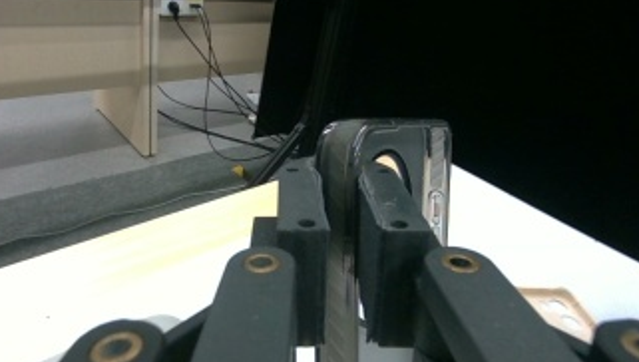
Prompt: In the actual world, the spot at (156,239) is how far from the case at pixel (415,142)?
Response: 41.2 cm.

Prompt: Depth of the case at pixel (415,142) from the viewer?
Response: 11.9 cm.

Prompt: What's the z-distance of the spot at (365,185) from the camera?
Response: 9.3 cm.

